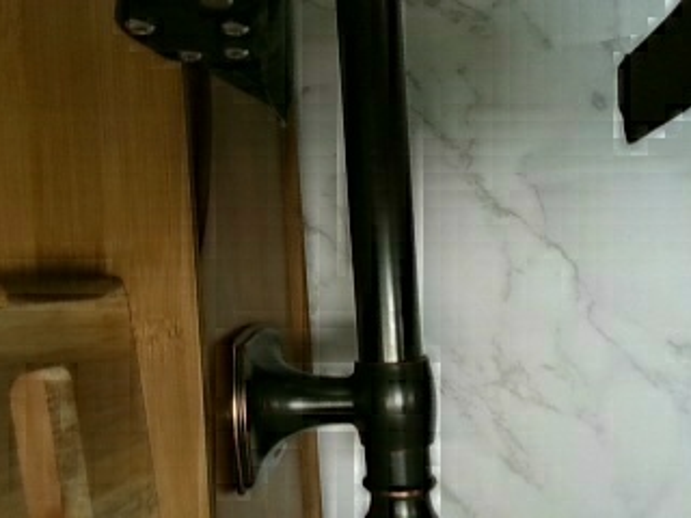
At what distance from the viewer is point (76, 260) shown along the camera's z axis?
0.620ft

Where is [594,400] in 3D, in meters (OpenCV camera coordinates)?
(0.104, 0.059, 0.284)

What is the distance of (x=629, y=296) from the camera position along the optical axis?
11.04 inches

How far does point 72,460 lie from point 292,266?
141mm

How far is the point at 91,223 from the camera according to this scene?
18.8 cm

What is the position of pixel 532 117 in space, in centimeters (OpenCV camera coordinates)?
(7.9, -6.0, 28.6)

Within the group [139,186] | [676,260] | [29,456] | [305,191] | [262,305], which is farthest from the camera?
[305,191]

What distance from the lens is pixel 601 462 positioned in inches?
11.17

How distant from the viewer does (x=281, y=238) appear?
27.2 cm

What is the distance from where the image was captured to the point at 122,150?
0.186 meters

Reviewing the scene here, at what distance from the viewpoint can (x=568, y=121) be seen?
28.4cm

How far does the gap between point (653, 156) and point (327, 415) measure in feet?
0.561

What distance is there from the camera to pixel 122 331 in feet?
0.591

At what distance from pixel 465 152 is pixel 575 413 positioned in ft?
0.394

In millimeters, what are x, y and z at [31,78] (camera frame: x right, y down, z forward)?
(-92, -53, 191)

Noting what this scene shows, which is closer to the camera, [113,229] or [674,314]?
[113,229]

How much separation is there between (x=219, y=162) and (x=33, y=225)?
5.7 cm

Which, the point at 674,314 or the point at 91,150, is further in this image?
the point at 674,314

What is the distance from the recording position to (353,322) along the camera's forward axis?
0.303 meters

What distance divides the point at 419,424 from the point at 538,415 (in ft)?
0.314

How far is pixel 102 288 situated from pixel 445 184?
6.49 inches

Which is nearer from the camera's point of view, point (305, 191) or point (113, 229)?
point (113, 229)

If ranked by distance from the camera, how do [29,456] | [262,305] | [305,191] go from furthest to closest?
[305,191] → [262,305] → [29,456]
